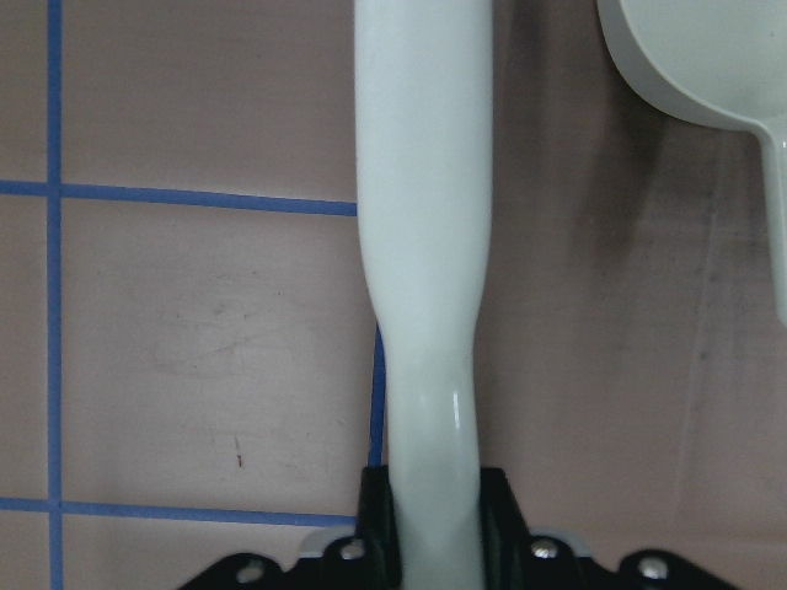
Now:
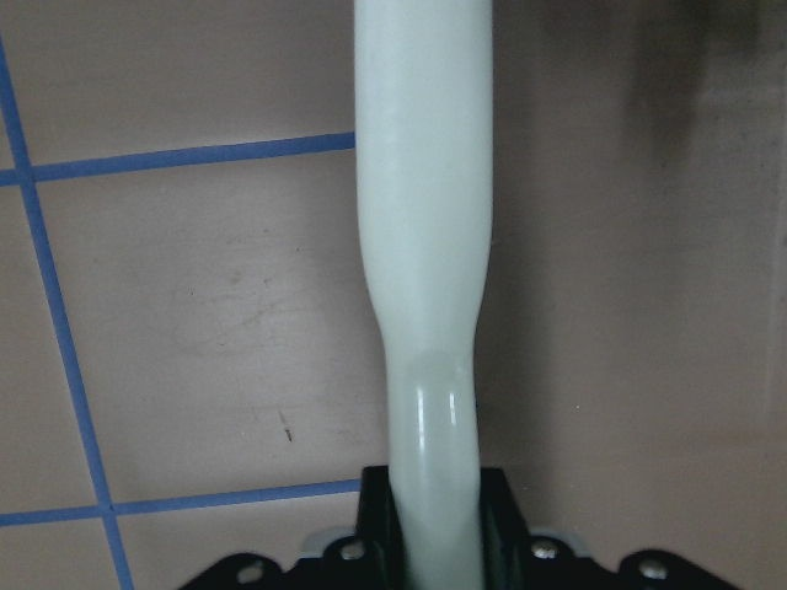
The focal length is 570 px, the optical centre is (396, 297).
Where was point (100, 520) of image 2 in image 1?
[46, 515]
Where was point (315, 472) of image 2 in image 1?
[257, 500]
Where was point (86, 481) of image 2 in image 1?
[42, 474]
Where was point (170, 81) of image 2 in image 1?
[197, 135]
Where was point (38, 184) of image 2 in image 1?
[63, 199]
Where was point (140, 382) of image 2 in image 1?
[113, 390]
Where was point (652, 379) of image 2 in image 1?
[574, 460]
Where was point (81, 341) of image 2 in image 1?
[69, 343]
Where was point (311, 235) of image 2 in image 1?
[293, 283]
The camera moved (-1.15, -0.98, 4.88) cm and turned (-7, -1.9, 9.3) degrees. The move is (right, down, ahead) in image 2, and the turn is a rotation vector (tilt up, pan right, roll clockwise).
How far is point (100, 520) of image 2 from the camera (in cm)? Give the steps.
In image 1: (46, 515)
Lens distortion: small
With the camera's turn undone = (46, 515) rotated by (7, 1.9, -9.3) degrees = (117, 484)
Parallax in y = 484 - 520 = -36 px
Pixels from centre = 484 - 297 = 187 px
Depth = (focal length * move down - pixels from centre * move ahead) / parallax = (570 * (-0.98) - 187 * 4.88) / (-36) = (-558.6 - 912.56) / (-36) = -1471.16 / (-36) = 40.9 cm
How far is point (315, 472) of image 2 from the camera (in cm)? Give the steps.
In image 1: (257, 500)
Lens distortion: small
With the camera's turn undone = (257, 500) rotated by (7, 1.9, -9.3) degrees = (309, 441)
Parallax in y = 441 - 472 = -31 px
Pixels from centre = 441 - 297 = 144 px
Depth = (focal length * move down - pixels from centre * move ahead) / parallax = (570 * (-0.98) - 144 * 4.88) / (-31) = (-558.6 - 702.72) / (-31) = -1261.32 / (-31) = 40.7 cm
